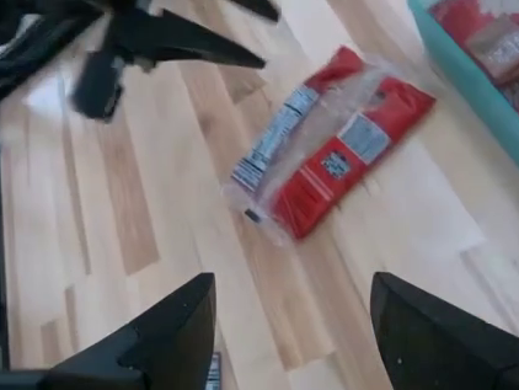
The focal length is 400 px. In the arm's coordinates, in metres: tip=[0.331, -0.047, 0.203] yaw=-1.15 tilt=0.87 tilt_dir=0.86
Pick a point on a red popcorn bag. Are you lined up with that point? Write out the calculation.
Red popcorn bag: at (363, 116)
Going straight down, the gripper lands at: (407, 355)
Gap right in the picture: about -0.005 m
Gap up in the picture: about 0.187 m
Picture right, in the arm's axes = (cos(yaw), sin(yaw)) = (cos(-1.15), sin(-1.15)) = (0.408, -0.913)
Picture up, in the arm's axes = (-sin(yaw), cos(yaw)) = (0.913, 0.408)
Move = gap right * picture right + gap up * picture up = -0.005 * (0.408, -0.913) + 0.187 * (0.913, 0.408) = (0.169, 0.081) m
New position = tip + move = (0.331, -0.047) + (0.169, 0.081) = (0.500, 0.034) m
Distance to move = sqrt(0.169^2 + 0.081^2) = 0.187 m
Lined up (within 0.02 m)? 0.187 >= 0.02, so no
